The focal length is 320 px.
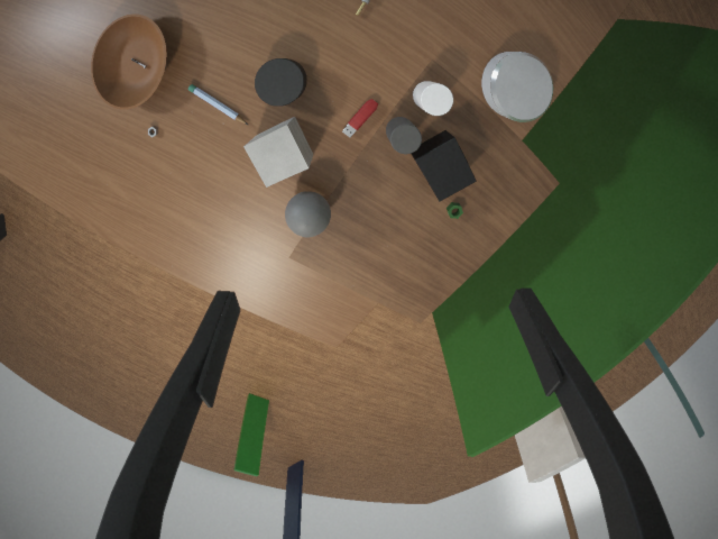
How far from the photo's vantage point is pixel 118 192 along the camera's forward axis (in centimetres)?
37.4

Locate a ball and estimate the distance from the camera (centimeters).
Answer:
(307, 213), 35.7 centimeters

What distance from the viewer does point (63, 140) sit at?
31.0cm

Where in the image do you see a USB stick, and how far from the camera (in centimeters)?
(360, 117), 33.4 centimeters

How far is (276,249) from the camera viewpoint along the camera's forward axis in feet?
1.469

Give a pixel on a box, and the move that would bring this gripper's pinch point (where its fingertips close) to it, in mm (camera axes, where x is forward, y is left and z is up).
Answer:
[443, 165], offset (226, -88, 128)

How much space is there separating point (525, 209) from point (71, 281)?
226.3 centimetres

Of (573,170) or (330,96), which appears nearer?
(330,96)

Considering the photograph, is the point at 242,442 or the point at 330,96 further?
the point at 242,442

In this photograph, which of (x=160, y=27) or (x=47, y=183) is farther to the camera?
(x=47, y=183)

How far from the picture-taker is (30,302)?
4.992 ft

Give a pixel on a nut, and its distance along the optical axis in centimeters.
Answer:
[454,213], 41.7 centimeters

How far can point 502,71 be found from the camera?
27.6 centimetres

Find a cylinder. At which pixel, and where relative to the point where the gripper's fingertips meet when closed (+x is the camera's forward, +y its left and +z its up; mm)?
[403,135], offset (198, -39, 150)

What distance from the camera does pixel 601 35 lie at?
0.833 ft

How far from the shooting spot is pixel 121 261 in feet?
4.421

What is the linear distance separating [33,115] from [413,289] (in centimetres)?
70.1

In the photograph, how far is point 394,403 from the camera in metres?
2.159

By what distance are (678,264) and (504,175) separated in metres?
0.356

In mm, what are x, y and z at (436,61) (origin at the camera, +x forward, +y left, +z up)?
(301, -88, 235)

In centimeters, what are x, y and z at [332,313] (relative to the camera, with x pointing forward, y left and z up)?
(52.7, 4.4, -7.4)

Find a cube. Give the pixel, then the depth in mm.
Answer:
(279, 152), 313 mm

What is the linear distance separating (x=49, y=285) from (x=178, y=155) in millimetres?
2147
